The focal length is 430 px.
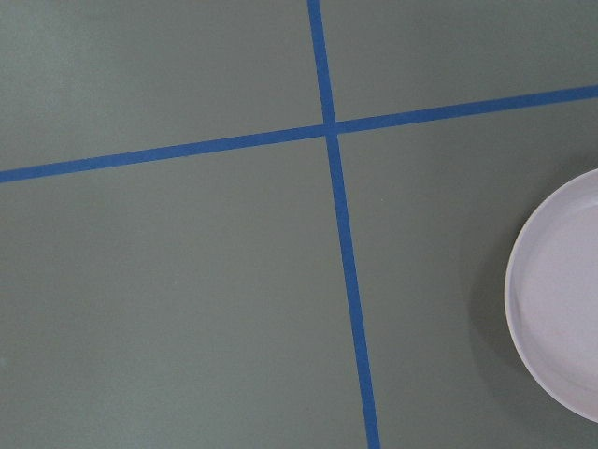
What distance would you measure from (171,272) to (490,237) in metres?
0.27

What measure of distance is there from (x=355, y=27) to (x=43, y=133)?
0.919ft

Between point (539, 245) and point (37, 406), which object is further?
point (37, 406)

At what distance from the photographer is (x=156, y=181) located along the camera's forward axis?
0.37 m

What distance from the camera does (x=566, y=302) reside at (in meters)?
0.34

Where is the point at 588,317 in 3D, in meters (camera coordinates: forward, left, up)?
(0.344, -0.230, -0.073)

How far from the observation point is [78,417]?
1.210 ft

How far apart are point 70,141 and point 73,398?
21.9cm

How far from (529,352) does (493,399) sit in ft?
0.17

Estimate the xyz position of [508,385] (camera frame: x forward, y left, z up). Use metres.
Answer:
(0.352, -0.171, -0.130)

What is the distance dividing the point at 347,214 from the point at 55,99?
26.8 cm

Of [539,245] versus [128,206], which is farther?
[128,206]

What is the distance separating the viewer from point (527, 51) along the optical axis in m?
0.35

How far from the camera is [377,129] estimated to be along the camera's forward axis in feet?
1.18

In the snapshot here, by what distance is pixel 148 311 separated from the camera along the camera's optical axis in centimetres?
36.7

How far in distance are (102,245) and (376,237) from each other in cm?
23.1

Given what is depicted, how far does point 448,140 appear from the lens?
14.02 inches

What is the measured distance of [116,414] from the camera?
0.37 meters

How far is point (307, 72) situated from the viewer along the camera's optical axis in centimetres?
36.2

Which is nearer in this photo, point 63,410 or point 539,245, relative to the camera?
point 539,245

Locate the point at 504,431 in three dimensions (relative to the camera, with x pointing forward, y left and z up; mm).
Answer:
(351, -167, -167)
